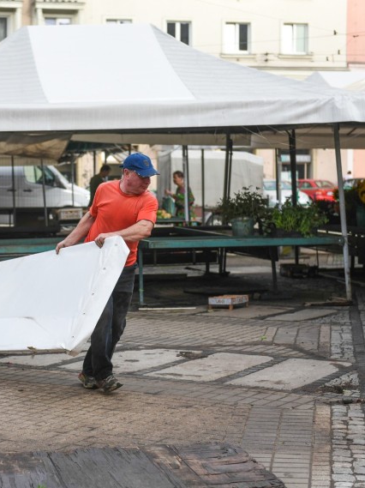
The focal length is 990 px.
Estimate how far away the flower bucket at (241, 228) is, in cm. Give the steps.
Edge pixels: (230, 224), (254, 224)
Physical size ≈ 29.3 cm
Size in pixels = 254 − 230 = 24 px
Depth = focal length × physical size ÷ size in pixels = 990 × 29.3 ÷ 24 = 1208.6 cm
